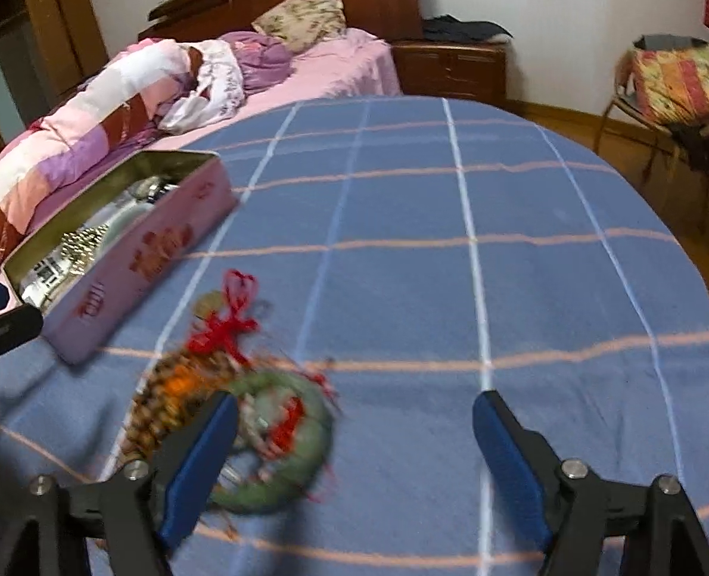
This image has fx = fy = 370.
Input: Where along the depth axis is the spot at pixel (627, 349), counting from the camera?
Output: approx. 0.14 meters
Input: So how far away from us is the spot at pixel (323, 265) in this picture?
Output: approx. 0.22 meters
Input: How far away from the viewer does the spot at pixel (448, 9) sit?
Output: approx. 1.47 meters
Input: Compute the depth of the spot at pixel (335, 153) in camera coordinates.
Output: approx. 0.32 meters
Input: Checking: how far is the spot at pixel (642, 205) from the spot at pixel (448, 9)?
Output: approx. 1.91 meters
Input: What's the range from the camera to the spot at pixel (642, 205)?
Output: approx. 0.21 meters
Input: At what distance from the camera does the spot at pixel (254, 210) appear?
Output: approx. 0.28 meters
